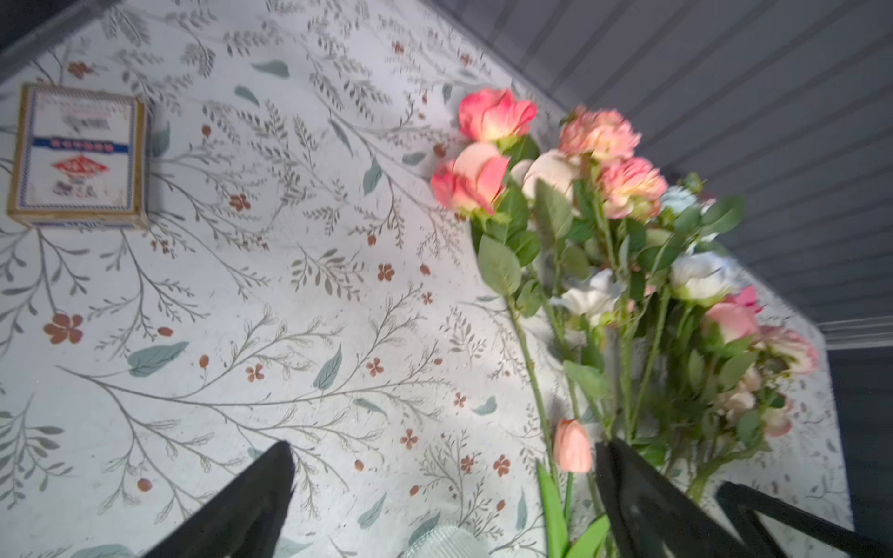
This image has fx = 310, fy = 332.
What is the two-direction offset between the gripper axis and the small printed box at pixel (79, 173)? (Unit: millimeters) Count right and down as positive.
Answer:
-235, -55
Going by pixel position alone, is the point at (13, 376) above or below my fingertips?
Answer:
Above.
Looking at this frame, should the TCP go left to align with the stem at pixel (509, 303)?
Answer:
No.
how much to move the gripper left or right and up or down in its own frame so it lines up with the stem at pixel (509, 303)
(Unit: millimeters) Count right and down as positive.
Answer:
68, 76
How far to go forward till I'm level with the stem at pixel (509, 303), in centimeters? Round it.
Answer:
21
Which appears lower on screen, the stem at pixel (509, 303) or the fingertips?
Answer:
The fingertips.
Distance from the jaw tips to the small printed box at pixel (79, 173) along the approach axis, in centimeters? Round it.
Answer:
15
